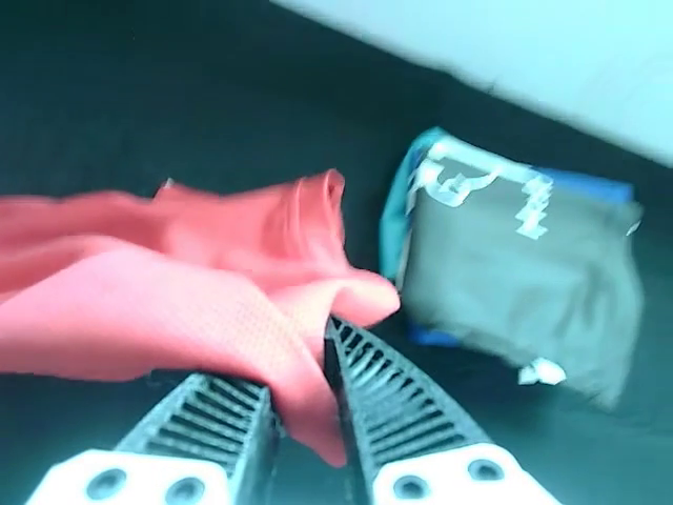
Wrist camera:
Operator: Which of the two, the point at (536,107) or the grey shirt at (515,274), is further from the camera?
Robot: The point at (536,107), I'd say.
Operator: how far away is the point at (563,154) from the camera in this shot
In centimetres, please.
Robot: Roughly 45.9 cm.
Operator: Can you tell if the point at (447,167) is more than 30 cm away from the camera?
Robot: Yep
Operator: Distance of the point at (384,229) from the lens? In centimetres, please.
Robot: Somewhere near 36.3 cm.
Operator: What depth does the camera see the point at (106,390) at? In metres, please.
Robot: 0.285 m.
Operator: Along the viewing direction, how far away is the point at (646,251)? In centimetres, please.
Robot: Roughly 43.1 cm.
